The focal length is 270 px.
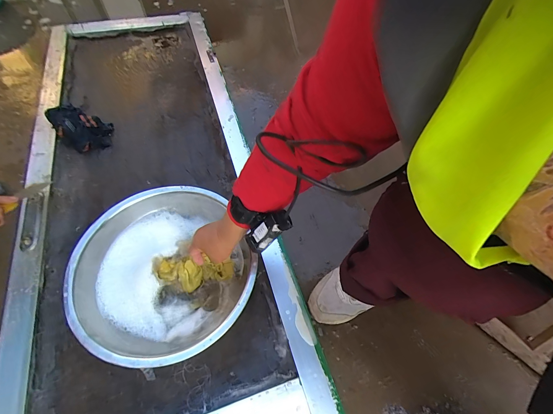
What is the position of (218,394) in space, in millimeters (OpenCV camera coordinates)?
(-101, 325, 469)

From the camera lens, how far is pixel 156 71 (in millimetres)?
911

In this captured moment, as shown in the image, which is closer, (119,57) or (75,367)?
(75,367)

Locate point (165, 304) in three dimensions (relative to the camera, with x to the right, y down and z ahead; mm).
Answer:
(-216, 191, 528)

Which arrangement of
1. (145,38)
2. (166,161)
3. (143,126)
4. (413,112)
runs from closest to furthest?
(413,112)
(166,161)
(143,126)
(145,38)

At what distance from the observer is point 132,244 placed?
57.0 cm

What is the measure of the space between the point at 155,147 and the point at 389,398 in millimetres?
774

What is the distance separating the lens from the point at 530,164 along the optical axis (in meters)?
0.119

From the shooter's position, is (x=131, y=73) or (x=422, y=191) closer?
(x=422, y=191)

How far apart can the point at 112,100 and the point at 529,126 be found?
3.215 ft

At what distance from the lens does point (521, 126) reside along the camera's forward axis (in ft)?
0.388

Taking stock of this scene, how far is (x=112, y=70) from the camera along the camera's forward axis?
0.903 meters

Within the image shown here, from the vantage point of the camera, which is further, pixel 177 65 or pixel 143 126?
pixel 177 65

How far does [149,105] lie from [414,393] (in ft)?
3.187

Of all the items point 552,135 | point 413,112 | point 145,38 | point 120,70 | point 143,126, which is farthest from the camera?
point 145,38

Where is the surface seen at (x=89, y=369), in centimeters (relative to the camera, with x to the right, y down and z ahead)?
(-33.5, 29.2, 48.5)

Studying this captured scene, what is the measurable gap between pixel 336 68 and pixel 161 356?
475mm

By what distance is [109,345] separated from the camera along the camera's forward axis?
0.444 m

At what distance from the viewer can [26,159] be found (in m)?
0.714

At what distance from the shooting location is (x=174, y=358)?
0.433m

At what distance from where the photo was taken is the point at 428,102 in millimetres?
147

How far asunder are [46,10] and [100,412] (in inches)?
54.12

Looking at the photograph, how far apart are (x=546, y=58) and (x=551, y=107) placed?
0.063ft
